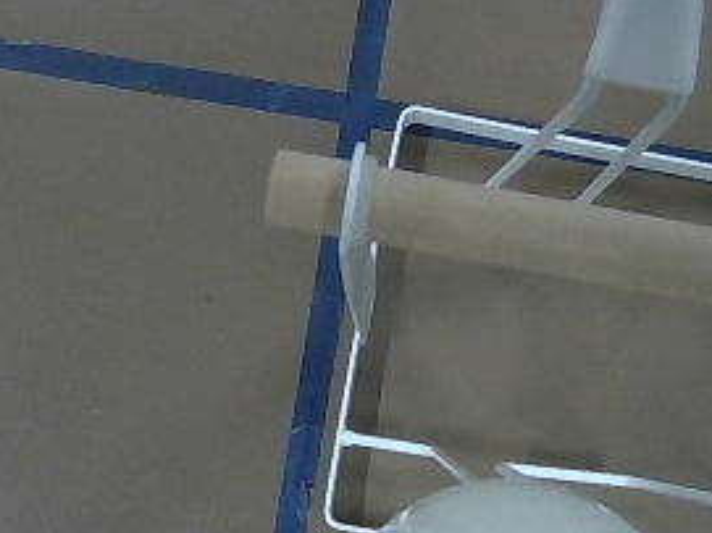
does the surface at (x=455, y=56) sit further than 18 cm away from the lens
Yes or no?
yes
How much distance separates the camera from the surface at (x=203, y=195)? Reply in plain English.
The surface at (x=203, y=195) sits 39.0 cm from the camera.
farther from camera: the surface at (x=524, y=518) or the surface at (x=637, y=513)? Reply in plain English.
Given the surface at (x=524, y=518) and the surface at (x=637, y=513), the farther one from the lens is the surface at (x=637, y=513).
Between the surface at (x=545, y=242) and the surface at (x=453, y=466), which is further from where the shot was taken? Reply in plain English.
As for the surface at (x=453, y=466) and the surface at (x=545, y=242), the farther away is the surface at (x=453, y=466).
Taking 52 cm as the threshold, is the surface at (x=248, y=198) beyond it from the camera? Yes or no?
no
